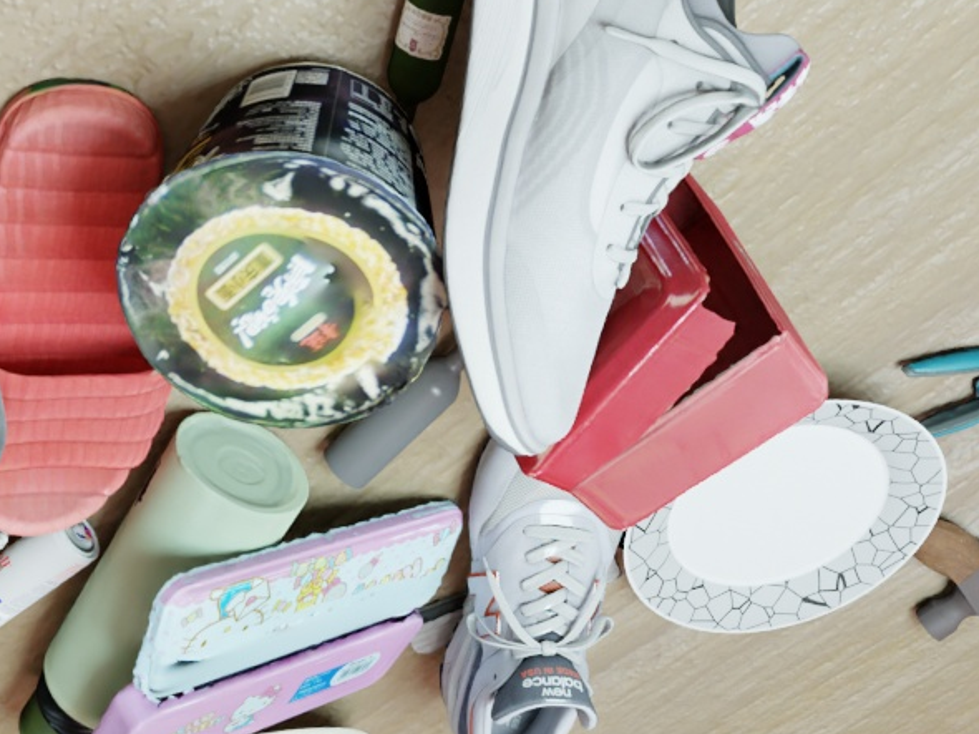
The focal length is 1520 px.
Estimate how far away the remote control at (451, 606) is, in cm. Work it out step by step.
Edge pixels: (410, 648), (617, 565)
Real size across the line of sight: about 13.5 cm
Apparent size = sqrt((617 - 410)^2 + (648 - 565)^2) = 223 px
Depth = focal length * real size / apparent size = 1520 * 13.5 / 223 = 92.0 cm
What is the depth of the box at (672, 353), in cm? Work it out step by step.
Edge pixels: (516, 459), (771, 294)
Real size across the line of sight: about 14.2 cm
Apparent size = sqrt((771 - 516)^2 + (459 - 294)^2) = 304 px
Depth = focal length * real size / apparent size = 1520 * 14.2 / 304 = 71.0 cm
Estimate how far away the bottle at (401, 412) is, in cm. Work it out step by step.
Edge pixels: (333, 475), (460, 357)
Real size across the line of sight: about 9.1 cm
Apparent size = sqrt((460 - 333)^2 + (475 - 357)^2) = 173 px
Depth = focal length * real size / apparent size = 1520 * 9.1 / 173 = 80.0 cm
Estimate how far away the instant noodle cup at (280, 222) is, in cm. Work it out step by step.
Edge pixels: (282, 63), (282, 427)
Real size across the line of sight: about 15.7 cm
Apparent size = 427 - 63 = 364 px
Depth = focal length * real size / apparent size = 1520 * 15.7 / 364 = 65.6 cm
